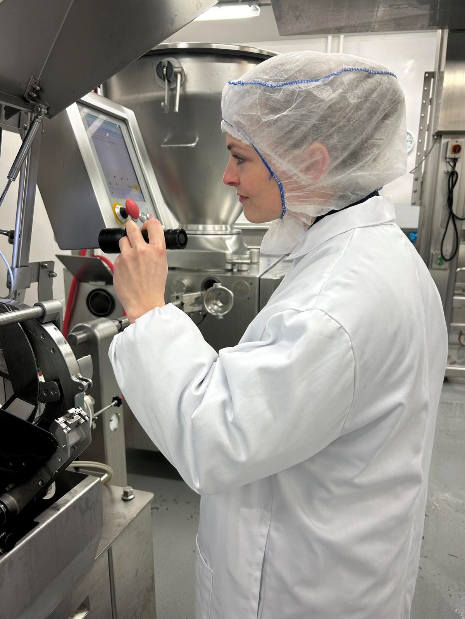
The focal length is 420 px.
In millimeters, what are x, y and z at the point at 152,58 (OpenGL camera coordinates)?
(-276, 871, -1459)

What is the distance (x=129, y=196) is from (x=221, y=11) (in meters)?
2.95

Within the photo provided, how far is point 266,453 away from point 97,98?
3.76 feet

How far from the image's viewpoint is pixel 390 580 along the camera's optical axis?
649 millimetres

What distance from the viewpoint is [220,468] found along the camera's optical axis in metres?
0.51

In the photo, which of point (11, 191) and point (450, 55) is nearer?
point (11, 191)

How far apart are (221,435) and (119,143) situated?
1.06 meters

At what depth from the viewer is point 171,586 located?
4.17ft

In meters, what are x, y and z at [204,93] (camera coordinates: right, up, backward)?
(-0.10, 0.75, -1.47)

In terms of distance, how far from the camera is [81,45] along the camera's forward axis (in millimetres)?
741

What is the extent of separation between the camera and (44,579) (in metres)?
0.55

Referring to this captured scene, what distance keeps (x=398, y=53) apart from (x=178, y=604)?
14.2 feet

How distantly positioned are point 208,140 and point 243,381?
49.3 inches

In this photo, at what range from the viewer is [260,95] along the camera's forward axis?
0.64m

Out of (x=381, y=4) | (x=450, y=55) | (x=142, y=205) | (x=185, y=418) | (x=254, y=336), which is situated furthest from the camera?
(x=450, y=55)

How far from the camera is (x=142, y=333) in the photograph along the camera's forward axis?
580 mm

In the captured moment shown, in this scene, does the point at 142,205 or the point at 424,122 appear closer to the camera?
the point at 142,205

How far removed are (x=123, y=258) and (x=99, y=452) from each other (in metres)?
0.64

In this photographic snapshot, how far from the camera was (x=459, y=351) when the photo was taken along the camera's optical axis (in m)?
2.85

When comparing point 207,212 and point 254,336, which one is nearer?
point 254,336

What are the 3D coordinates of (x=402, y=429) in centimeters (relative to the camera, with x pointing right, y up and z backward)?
(24, -17, -60)

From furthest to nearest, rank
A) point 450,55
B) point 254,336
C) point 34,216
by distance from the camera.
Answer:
point 450,55 → point 34,216 → point 254,336

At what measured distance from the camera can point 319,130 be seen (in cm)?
62
